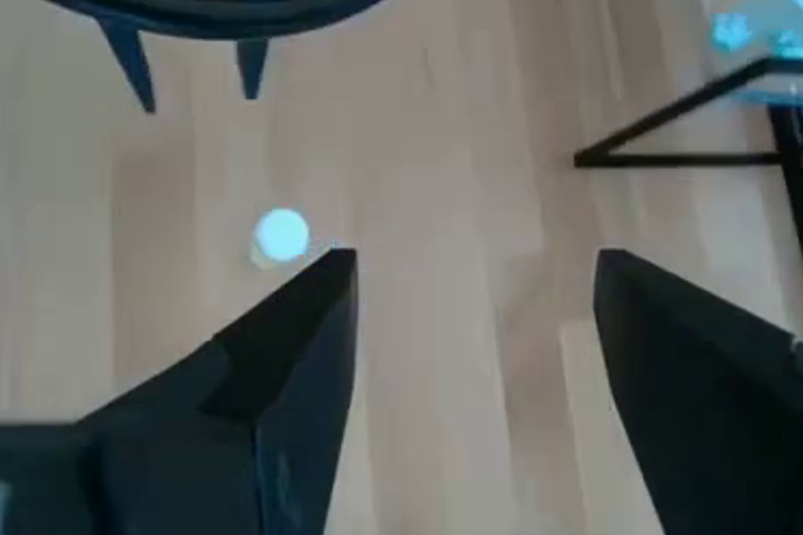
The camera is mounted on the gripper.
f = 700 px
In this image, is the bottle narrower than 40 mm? yep
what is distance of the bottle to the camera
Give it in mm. ~370 mm
